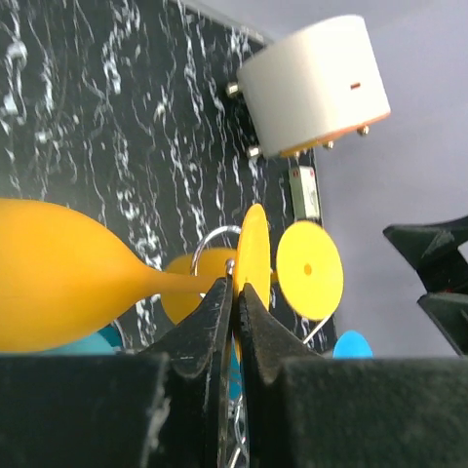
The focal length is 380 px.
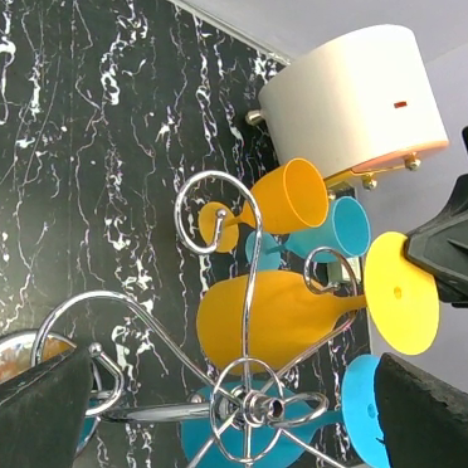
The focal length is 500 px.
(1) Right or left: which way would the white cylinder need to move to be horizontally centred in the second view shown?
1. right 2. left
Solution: 2. left
